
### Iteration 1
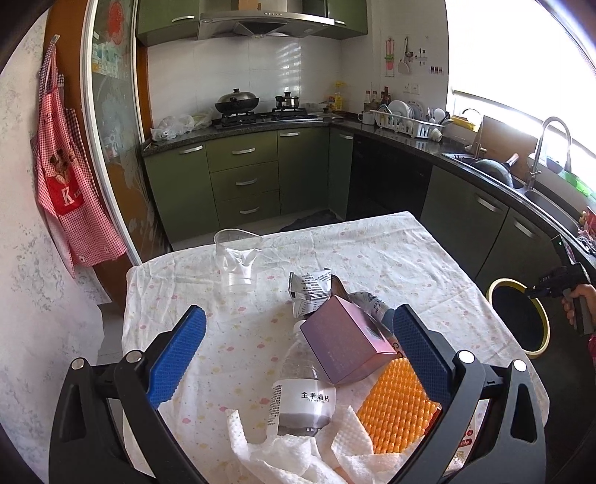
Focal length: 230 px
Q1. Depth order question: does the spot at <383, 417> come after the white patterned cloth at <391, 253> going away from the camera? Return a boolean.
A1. false

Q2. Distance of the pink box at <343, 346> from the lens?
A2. 7.7 in

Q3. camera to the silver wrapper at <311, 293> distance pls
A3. 10.8 in

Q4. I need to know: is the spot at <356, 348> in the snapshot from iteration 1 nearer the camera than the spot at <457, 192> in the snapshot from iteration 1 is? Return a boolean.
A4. true


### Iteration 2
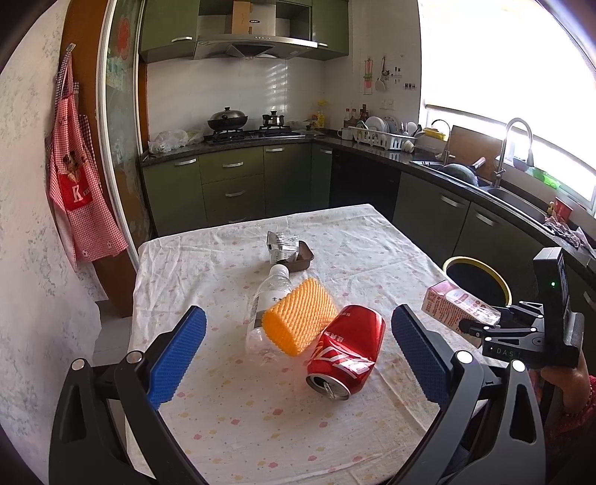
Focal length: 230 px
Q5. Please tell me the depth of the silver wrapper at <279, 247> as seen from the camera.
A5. 15.3 in

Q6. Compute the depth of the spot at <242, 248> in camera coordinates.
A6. 19.0 in

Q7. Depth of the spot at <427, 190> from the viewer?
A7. 35.4 in

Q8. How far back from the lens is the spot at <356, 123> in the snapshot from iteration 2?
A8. 63.1 in


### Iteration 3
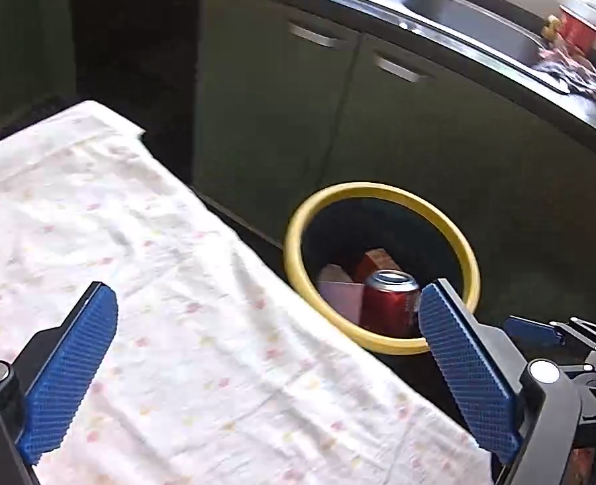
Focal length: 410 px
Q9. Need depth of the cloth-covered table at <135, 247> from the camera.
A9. 13.1 in

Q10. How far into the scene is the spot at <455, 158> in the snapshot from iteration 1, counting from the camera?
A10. 31.7 in

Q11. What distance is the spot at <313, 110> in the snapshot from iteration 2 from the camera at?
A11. 80.2 in

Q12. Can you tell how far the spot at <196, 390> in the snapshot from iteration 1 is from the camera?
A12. 8.5 in

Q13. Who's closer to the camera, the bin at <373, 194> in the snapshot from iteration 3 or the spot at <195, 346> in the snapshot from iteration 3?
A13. the spot at <195, 346> in the snapshot from iteration 3

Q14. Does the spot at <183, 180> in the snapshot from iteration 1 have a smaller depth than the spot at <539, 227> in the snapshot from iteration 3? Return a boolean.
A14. false

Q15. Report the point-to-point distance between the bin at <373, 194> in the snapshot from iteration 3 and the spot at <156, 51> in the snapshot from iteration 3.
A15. 31.2 in

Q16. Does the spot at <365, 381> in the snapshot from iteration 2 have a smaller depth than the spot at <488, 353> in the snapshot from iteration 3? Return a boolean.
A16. false

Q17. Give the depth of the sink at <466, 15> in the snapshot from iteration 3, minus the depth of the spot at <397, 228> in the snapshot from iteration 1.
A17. 15.9 in

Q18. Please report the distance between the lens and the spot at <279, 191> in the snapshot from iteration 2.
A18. 69.0 in

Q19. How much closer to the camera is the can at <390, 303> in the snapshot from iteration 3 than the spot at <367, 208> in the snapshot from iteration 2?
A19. 6.3 in

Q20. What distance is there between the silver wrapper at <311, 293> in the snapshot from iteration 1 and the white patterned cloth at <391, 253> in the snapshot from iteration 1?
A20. 8.8 in

